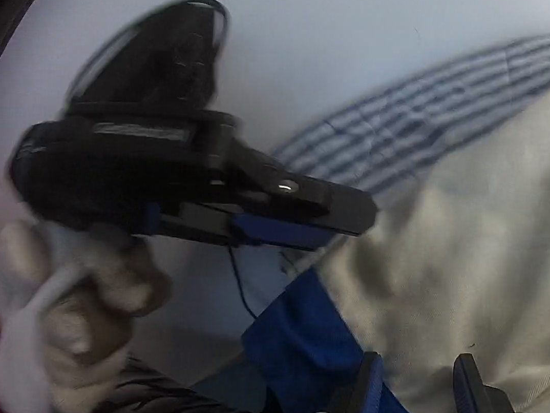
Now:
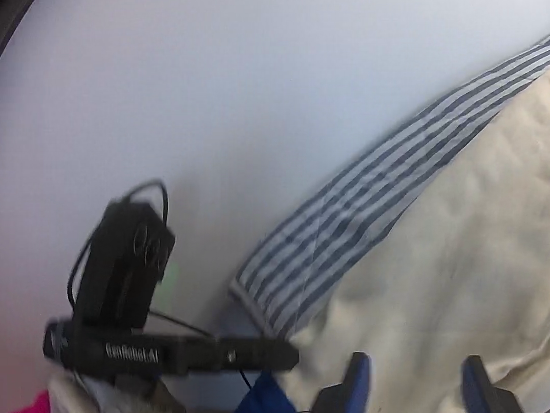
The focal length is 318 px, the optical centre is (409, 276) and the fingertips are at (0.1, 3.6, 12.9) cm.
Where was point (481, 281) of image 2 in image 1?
out of view
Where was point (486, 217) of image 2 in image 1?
out of view
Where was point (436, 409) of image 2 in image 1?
out of view
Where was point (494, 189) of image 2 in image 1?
out of view
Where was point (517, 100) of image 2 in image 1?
out of view
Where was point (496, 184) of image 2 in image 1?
out of view
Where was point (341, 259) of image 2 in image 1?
[408, 158]
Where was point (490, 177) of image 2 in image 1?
out of view
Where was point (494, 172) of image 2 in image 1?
out of view
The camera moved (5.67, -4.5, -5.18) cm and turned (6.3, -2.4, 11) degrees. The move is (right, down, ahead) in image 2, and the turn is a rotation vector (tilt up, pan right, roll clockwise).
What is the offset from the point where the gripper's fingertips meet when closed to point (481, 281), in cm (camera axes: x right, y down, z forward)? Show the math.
In image 1: out of view, so can't triangulate
Depth ≈ 20.7 cm
Right of the camera = (x - centre x) · depth / focal length = (481 - 409) · 20.7 / 318 = 4.7 cm
Down from the camera = (y - centre y) · depth / focal length = (281 - 276) · 20.7 / 318 = 0.3 cm
From the fingertips = (right, down, depth) - fingertips = (4.7, 0.3, 20.7) - (0.1, 3.6, 12.9) = (4.6, -3.3, 7.8) cm
Is that point where the fingertips would close? no
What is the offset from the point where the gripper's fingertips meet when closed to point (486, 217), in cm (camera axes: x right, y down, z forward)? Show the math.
In image 1: out of view, so can't triangulate
Depth ≈ 21.8 cm
Right of the camera ≈ 5.5 cm
Down from the camera ≈ -4.2 cm
From the fingertips = (right, down, depth) - fingertips = (5.5, -4.2, 21.8) - (0.1, 3.6, 12.9) = (5.4, -7.8, 8.9) cm
Is that point where the fingertips would close? no
